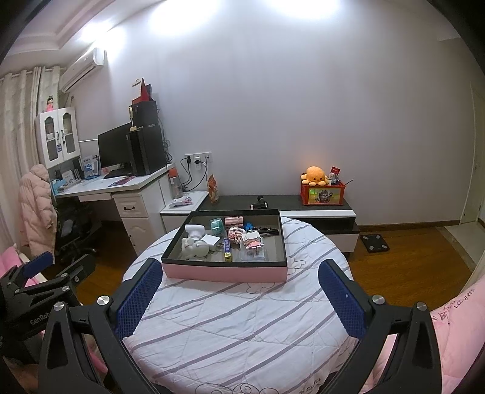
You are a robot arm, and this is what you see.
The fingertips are 22.5 centimetres off the tabletop.
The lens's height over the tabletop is 31.6 centimetres.
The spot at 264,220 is 1.9 centimetres above the tabletop.
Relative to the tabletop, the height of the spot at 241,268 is 4.4 centimetres.
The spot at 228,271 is 3.3 centimetres above the tabletop.
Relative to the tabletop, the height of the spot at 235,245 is 0.0 centimetres.
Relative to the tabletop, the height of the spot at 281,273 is 2.4 centimetres.
